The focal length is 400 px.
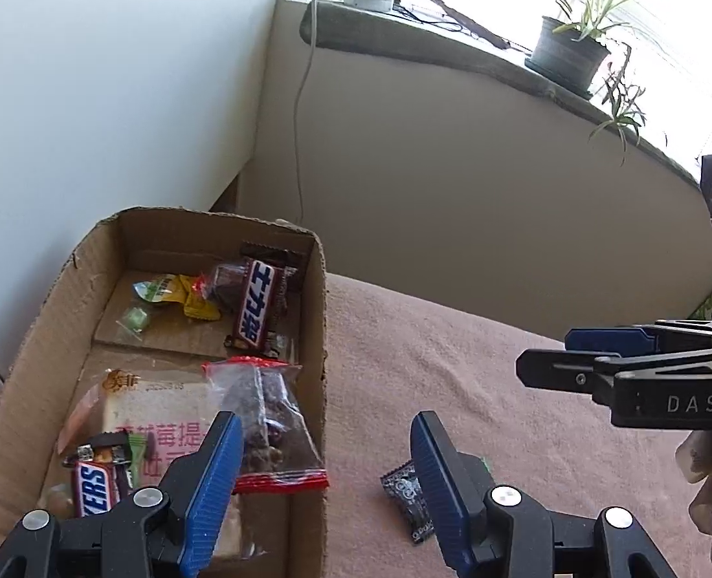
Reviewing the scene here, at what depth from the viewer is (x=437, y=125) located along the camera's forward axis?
64.3cm

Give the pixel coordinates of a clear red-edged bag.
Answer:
[267, 425]

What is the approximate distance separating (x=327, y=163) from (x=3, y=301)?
1.982ft

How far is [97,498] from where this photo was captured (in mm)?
129

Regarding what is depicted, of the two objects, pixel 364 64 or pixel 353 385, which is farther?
pixel 364 64

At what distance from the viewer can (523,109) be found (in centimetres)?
60.0

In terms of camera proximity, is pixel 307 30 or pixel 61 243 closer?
pixel 61 243

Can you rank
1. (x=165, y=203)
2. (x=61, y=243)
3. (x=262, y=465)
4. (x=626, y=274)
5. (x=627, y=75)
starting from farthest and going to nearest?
(x=626, y=274), (x=627, y=75), (x=165, y=203), (x=61, y=243), (x=262, y=465)

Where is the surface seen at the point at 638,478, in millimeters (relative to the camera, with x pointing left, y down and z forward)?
(-276, 172, 278)

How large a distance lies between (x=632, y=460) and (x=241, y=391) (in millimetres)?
362

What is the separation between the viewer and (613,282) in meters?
0.792

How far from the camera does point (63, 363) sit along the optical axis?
0.664ft

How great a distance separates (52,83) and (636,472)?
0.572 metres

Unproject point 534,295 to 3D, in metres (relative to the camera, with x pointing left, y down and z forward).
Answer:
(-0.409, 0.009, 0.849)

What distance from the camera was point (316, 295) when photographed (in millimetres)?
265

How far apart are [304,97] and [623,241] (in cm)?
70.9

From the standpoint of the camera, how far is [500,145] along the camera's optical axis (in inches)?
25.49

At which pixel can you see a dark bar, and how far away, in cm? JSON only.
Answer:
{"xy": [257, 309], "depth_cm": 25.3}

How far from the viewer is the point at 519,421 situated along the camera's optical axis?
11.63 inches
